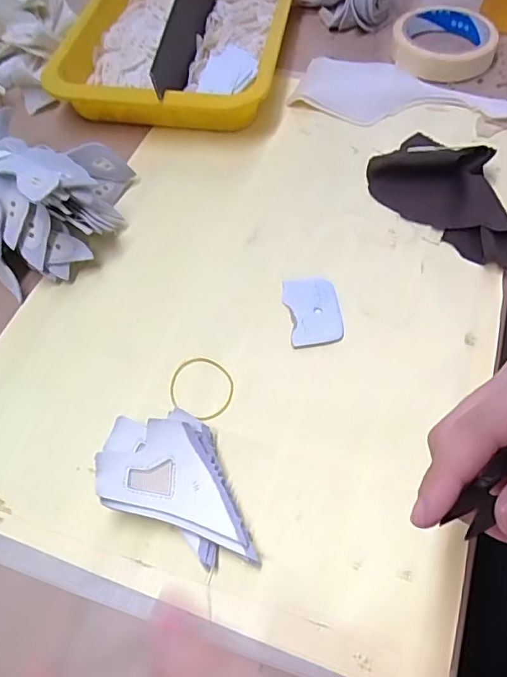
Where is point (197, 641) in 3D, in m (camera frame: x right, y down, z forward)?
(-0.027, 0.148, 0.250)

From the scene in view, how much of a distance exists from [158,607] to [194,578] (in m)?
0.022

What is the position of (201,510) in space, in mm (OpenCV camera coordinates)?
(-27, 91, 271)

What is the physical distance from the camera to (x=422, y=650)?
0.790ft

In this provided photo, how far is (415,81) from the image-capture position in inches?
18.03

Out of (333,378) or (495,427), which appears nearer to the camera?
(495,427)

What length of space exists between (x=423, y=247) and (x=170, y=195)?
201mm

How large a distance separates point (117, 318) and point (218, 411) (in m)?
0.101

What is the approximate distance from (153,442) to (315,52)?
0.409 meters

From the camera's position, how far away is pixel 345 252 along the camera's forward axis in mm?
367

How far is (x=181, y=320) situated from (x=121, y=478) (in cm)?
11.5

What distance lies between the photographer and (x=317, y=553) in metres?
0.268

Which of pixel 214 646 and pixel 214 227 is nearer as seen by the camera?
pixel 214 646

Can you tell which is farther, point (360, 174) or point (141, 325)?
point (360, 174)

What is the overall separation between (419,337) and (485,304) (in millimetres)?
52

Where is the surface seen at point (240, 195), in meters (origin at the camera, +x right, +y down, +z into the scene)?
(-0.010, -0.112, 0.389)

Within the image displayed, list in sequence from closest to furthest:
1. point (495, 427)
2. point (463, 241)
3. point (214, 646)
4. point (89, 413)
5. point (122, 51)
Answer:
point (495, 427)
point (214, 646)
point (89, 413)
point (463, 241)
point (122, 51)

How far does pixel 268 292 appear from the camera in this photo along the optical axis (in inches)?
13.79

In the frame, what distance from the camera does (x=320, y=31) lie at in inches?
20.05

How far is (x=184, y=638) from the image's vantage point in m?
0.251

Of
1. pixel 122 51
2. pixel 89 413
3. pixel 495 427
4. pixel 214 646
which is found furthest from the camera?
pixel 122 51

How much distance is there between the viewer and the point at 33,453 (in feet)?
1.006

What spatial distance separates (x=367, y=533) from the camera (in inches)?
10.62
